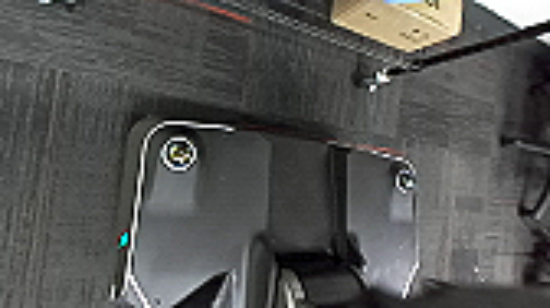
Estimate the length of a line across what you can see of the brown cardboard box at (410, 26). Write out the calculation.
Real size ≈ 26.4 cm
Opposite edges: (345, 26), (459, 26)
Apparent size = 459 - 345 = 114 px
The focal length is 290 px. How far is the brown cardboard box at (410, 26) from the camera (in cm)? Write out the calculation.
Distance = focal length * real size / apparent size = 290 * 26.4 / 114 = 67.2 cm
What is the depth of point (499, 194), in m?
1.45
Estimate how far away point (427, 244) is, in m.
1.21
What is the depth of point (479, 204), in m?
1.38
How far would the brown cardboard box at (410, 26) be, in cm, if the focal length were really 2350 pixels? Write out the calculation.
Distance = focal length * real size / apparent size = 2350 * 26.4 / 114 = 544.2 cm
